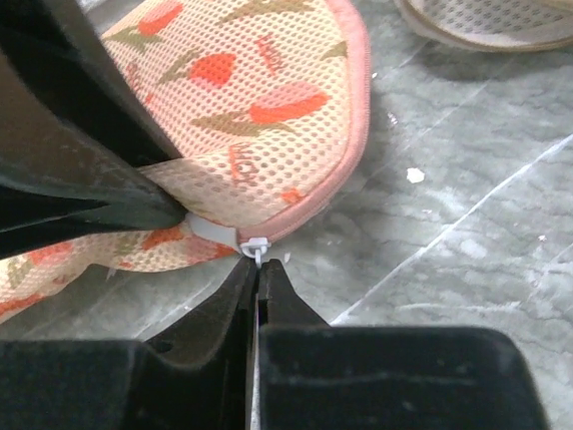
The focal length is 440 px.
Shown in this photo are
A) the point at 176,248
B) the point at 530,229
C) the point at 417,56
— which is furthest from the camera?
the point at 417,56

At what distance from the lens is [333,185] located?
0.142 metres

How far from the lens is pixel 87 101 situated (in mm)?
106

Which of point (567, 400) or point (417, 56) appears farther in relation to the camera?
point (417, 56)

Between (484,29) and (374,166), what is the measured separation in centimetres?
7.7

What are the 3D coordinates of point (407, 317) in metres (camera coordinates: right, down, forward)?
(0.050, 0.042, 0.181)

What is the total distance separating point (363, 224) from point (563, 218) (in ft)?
0.257

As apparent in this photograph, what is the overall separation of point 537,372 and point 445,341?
0.523 ft

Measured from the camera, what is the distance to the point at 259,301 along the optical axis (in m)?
0.105

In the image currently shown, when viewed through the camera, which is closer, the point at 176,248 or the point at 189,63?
the point at 176,248

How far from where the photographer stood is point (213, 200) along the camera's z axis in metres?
0.133

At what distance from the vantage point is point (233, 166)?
135 millimetres

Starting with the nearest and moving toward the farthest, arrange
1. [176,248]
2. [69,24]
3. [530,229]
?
[69,24], [176,248], [530,229]

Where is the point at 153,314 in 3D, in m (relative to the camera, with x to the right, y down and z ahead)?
(-0.068, 0.051, 0.220)

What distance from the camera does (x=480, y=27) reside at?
0.633 feet

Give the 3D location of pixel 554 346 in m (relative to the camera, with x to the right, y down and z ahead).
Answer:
(0.100, 0.049, 0.162)

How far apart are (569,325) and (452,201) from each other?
0.206 ft

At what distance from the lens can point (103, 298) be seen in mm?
231

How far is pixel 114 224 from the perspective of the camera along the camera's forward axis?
0.130 m

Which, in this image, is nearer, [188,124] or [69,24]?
[69,24]

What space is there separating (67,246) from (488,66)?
7.48 inches

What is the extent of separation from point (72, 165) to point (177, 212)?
5.3cm

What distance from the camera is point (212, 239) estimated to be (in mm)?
137
